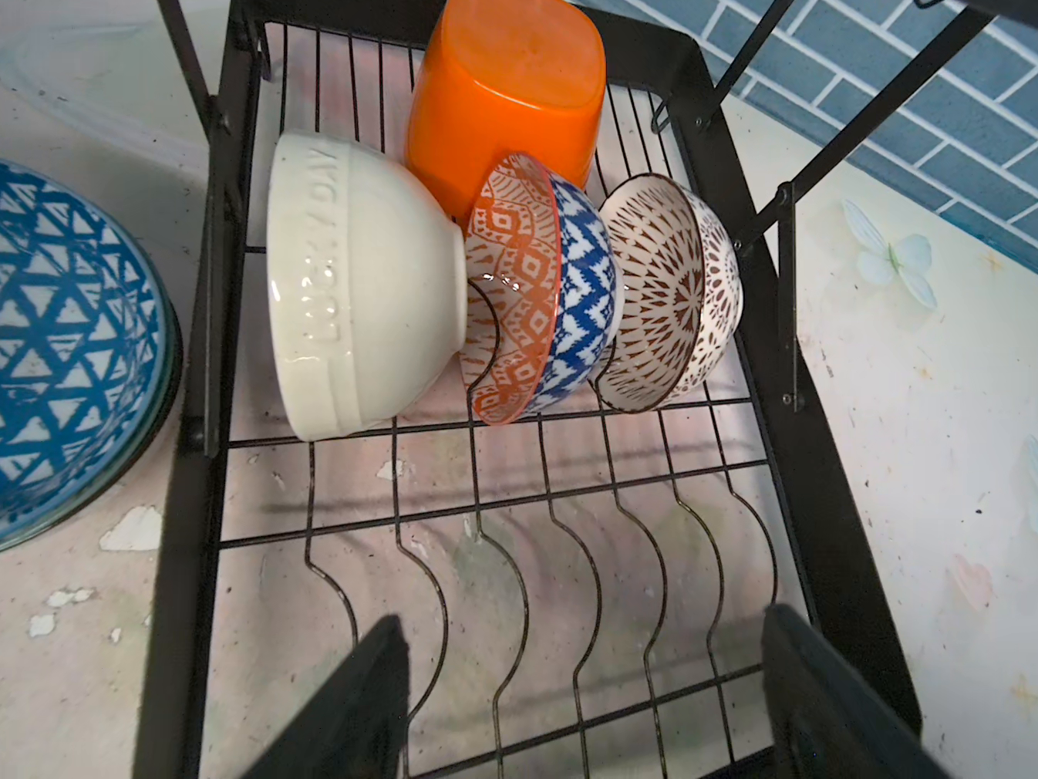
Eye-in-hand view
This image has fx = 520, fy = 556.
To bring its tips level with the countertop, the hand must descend 0.17 meters.
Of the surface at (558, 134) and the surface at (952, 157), the surface at (952, 157) is lower.
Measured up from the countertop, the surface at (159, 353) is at 0.08 meters.
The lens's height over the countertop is 0.27 meters.
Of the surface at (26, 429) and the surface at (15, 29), the surface at (26, 429) is higher.
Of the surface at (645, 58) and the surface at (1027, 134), the surface at (1027, 134) is higher.
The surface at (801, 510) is 0.04 meters above the countertop.
